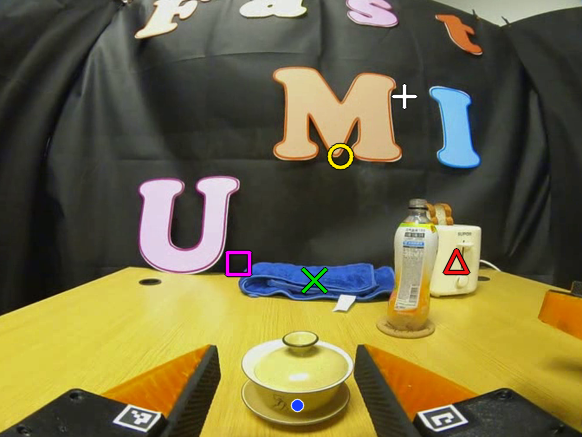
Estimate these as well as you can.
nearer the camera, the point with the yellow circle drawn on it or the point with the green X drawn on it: The point with the green X drawn on it.
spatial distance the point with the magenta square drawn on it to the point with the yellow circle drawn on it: 42.9 centimeters.
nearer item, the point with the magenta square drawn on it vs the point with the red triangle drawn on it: The point with the red triangle drawn on it.
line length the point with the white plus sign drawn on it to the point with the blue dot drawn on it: 85.3 centimeters.
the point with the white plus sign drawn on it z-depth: 70.2 centimeters.
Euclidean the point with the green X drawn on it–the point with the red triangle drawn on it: 29.6 centimeters.
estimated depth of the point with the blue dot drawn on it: 15.4 centimeters.
